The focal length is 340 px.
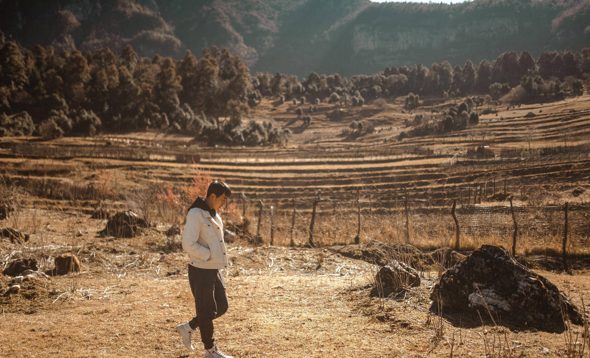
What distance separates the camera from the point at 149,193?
14008 millimetres

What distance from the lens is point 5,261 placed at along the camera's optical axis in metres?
6.83

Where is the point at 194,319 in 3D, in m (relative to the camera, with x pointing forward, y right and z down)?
(3.54, -1.04, 1.45)

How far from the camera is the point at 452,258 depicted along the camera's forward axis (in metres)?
7.80

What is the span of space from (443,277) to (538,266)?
462 cm

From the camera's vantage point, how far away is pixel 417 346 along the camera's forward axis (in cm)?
371

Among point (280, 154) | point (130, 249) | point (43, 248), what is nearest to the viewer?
point (43, 248)

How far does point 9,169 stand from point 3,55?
43356 millimetres

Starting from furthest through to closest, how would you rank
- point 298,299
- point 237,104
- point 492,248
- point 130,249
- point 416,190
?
point 237,104 → point 416,190 → point 130,249 → point 298,299 → point 492,248

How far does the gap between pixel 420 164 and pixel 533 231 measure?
19.6 meters

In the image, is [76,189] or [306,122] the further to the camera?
[306,122]

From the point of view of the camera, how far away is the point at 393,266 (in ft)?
17.8

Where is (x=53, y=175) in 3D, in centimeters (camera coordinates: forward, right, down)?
(2523, -1780, -24)

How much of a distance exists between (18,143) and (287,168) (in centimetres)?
2914

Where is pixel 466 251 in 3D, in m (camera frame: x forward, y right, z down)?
(8.55, 4.30, 1.80)

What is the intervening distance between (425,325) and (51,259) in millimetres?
7178

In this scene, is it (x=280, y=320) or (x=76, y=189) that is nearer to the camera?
(x=280, y=320)

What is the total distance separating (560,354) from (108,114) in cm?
6363

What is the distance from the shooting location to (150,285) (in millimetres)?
6566

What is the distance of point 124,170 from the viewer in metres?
28.4

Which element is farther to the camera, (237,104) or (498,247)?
(237,104)

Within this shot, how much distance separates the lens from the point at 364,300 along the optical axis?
520 cm

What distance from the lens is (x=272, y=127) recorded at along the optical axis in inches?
2271
